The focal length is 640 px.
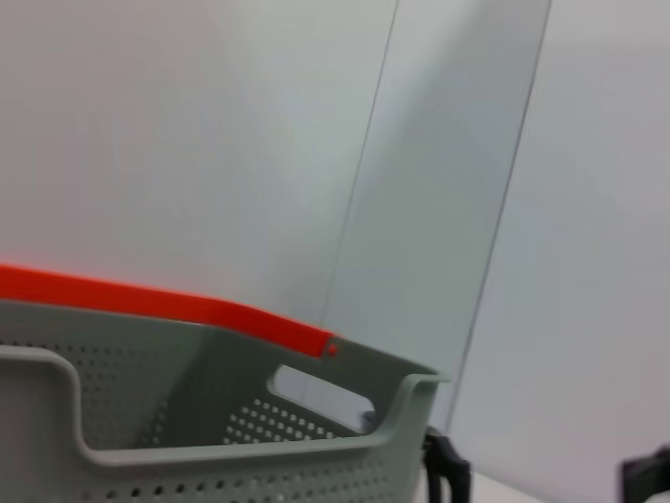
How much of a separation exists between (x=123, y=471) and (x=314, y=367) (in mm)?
284

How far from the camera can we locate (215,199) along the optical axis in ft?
1.880

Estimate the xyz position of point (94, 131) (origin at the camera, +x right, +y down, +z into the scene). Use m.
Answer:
(-0.174, -0.093, 0.478)

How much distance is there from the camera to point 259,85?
0.586 metres

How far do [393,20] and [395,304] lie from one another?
1.126 feet

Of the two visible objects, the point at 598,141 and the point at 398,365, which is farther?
the point at 598,141

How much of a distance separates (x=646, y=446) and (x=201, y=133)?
70.3cm

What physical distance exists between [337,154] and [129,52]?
10.20 inches

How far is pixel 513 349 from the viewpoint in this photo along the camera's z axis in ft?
3.173

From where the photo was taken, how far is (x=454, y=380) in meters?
1.008

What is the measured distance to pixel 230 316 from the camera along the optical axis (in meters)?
0.568

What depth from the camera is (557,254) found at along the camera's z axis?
948 mm

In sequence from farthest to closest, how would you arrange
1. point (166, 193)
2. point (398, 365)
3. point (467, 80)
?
point (467, 80) > point (166, 193) > point (398, 365)

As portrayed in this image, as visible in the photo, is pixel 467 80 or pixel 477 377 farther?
pixel 477 377

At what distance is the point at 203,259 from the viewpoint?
0.575 metres

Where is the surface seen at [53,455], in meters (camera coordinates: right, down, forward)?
(-0.095, 0.069, 0.223)

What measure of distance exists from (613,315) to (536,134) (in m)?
0.297

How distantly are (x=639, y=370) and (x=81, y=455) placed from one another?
2.685 ft

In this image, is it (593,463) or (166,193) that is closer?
(166,193)

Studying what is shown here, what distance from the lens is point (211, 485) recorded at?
0.900 feet

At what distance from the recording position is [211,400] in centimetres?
55.6

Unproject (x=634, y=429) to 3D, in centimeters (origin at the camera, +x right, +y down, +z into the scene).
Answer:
(40.9, 23.1, 85.8)

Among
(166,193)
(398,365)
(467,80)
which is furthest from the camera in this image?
(467,80)
